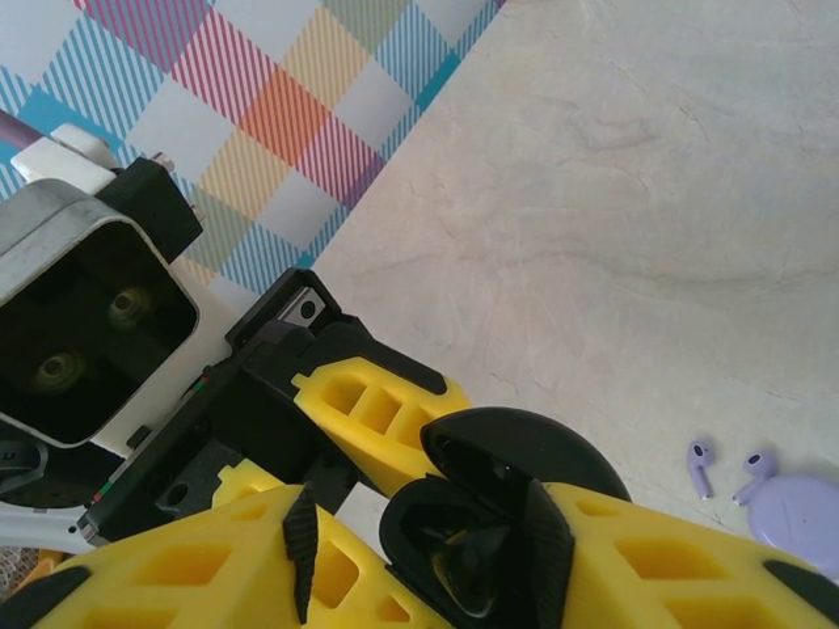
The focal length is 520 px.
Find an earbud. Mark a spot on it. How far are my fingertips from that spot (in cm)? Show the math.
Where the fingertips would meet: at (421, 510), depth ≈ 9.3 cm
Earbud: at (700, 455), depth ≈ 29.8 cm
Forward = object depth − fingertip depth = 29.8 − 9.3 = 20.5 cm
Right of the fingertips ≈ 16.6 cm
Down from the fingertips ≈ 4.6 cm
Distance = √(forward² + right² + down²) = √(20.5² + 16.6² + 4.6²) = 26.8 cm
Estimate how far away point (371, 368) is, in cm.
13.1
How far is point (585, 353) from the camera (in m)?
0.383
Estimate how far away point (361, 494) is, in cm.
47.0
